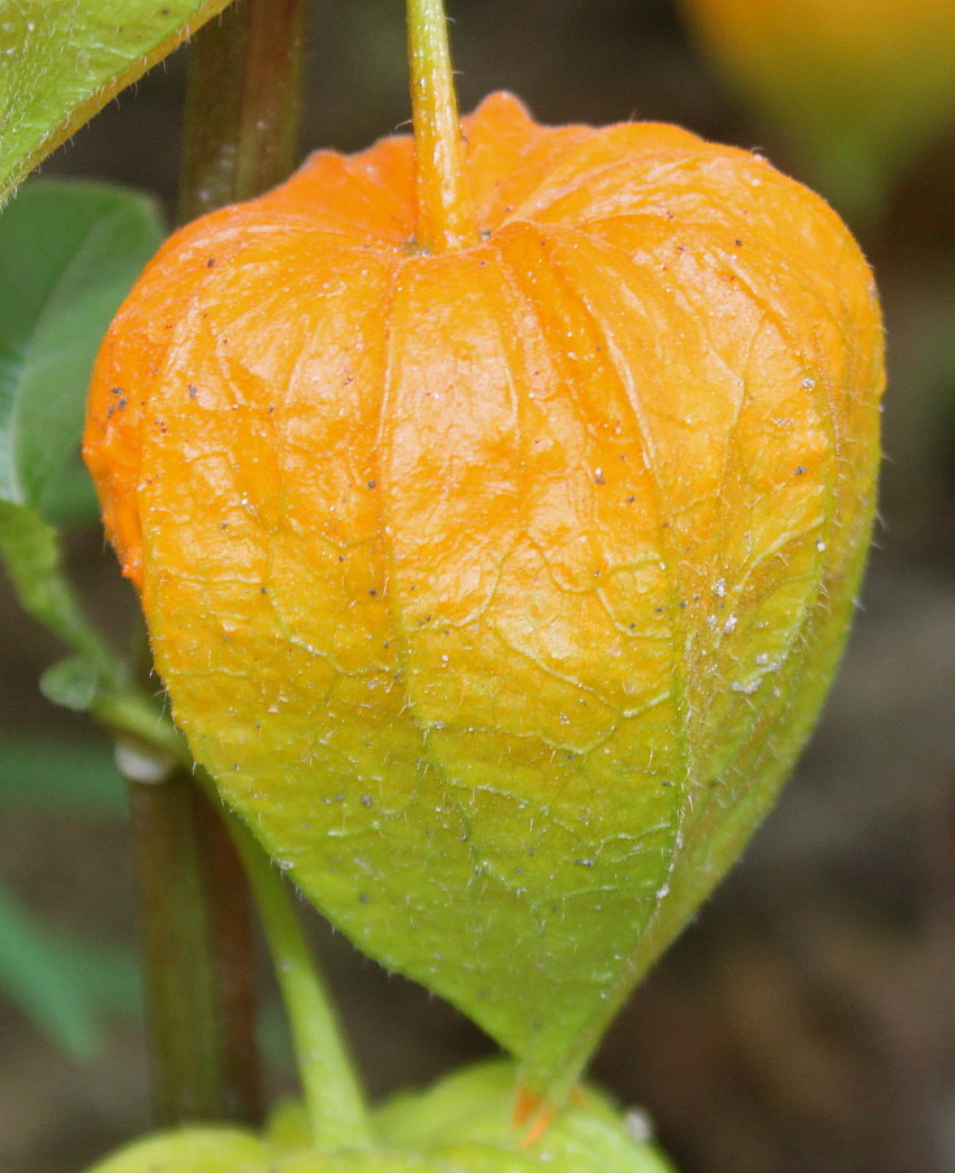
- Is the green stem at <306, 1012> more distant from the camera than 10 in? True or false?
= false
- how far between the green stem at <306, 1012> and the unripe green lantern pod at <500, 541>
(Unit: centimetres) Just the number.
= 4.5
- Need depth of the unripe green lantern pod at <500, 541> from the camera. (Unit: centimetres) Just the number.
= 10.9
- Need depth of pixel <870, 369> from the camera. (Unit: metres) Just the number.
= 0.120
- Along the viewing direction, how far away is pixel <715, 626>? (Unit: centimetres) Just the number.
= 11.5
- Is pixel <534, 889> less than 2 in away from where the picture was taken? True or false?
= false
